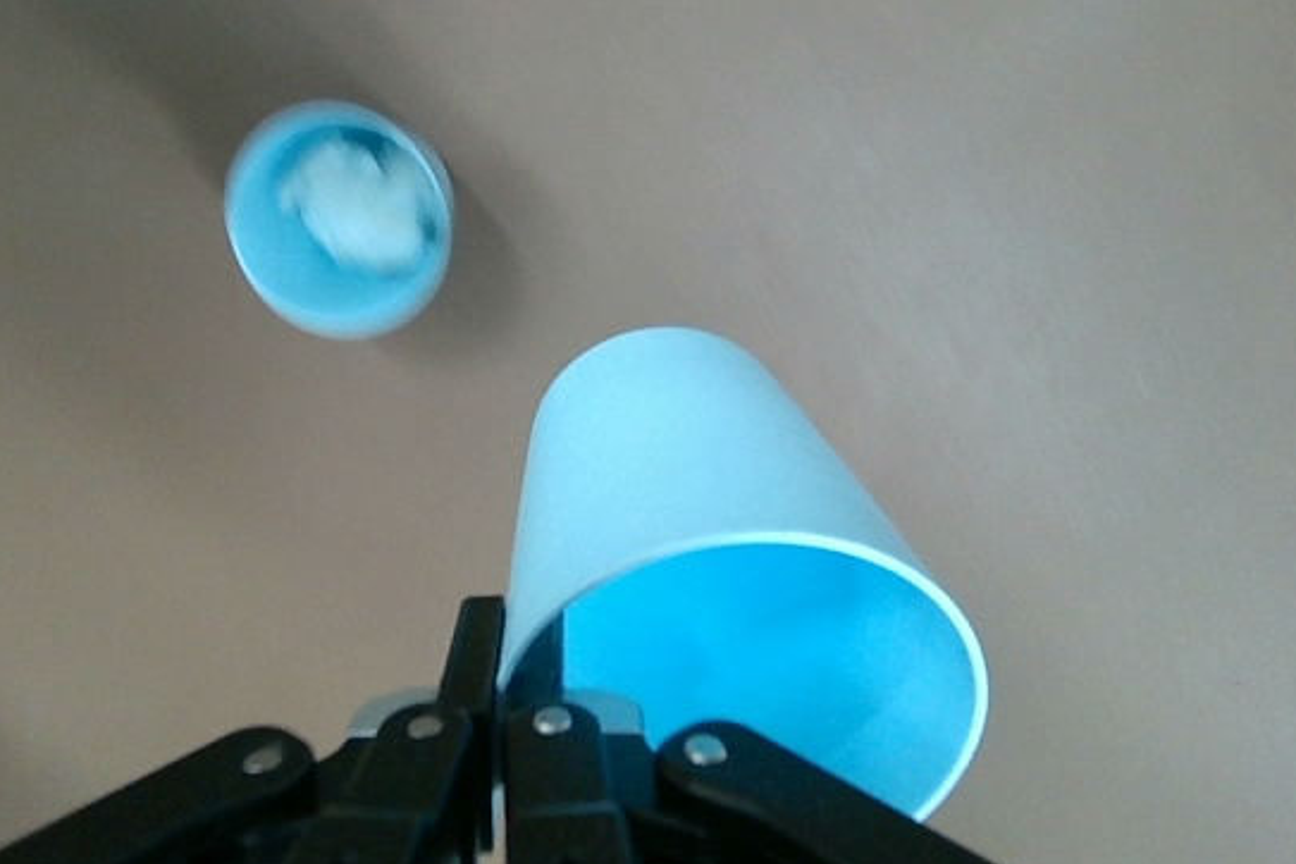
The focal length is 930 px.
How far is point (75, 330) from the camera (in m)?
0.422
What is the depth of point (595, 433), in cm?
17.0
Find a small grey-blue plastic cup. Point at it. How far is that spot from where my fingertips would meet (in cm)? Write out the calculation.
Where the fingertips would meet: at (513, 643), depth ≈ 16.4 cm
Small grey-blue plastic cup: at (332, 301), depth ≈ 35.2 cm
Ahead = object depth - fingertip depth = 35.2 - 16.4 = 18.8 cm
Right of the fingertips ≈ -8.1 cm
Down from the fingertips ≈ -6.2 cm
Total distance = sqrt(ahead^2 + right^2 + down^2) = sqrt(18.8^2 + (-8.1)^2 + (-6.2)^2) = 21.4 cm
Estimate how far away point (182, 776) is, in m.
0.105
